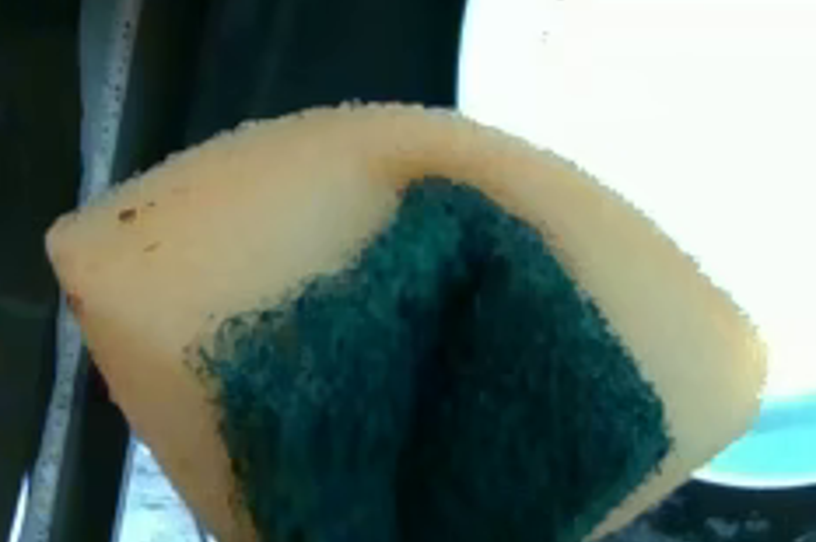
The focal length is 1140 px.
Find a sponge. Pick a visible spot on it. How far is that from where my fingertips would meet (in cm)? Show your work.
Where the fingertips would meet: pixel (366, 512), depth: about 9.5 cm
Sponge: pixel (425, 358), depth: about 7.6 cm
Ahead = object depth - fingertip depth = 7.6 - 9.5 = -1.9 cm
Right of the fingertips: about 0.4 cm
Down from the fingertips: about -1.7 cm
Distance = sqrt(ahead^2 + right^2 + down^2) = sqrt((-1.9)^2 + 0.4^2 + (-1.7)^2) = 2.6 cm
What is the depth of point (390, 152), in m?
0.084
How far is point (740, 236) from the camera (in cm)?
27.8
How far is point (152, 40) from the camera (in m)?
0.221
